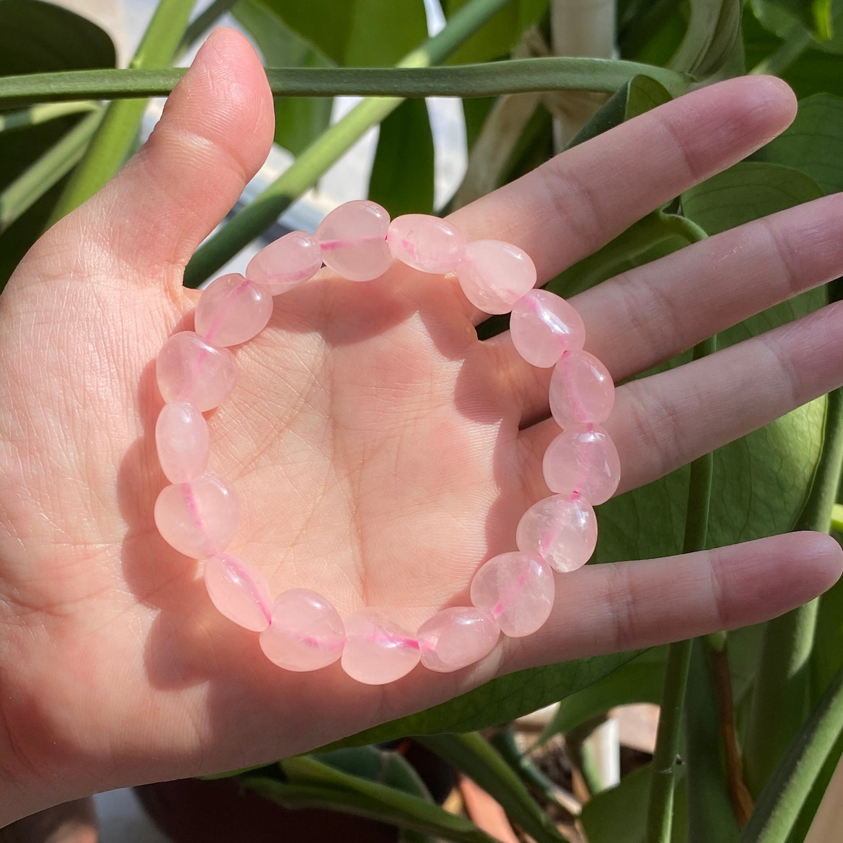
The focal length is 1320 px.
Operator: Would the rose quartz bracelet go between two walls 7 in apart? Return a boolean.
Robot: true
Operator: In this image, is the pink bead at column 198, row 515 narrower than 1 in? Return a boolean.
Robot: true
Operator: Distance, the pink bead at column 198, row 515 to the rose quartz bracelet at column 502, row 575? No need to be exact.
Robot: around 2 in
